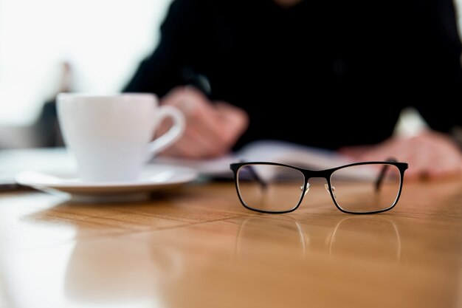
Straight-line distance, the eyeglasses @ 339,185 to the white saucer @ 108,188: 23 centimeters.
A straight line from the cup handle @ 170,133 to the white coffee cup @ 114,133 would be 11 centimeters long.
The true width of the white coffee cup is 7 centimeters.
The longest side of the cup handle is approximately 5 centimeters.
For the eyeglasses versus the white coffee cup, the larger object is the eyeglasses.
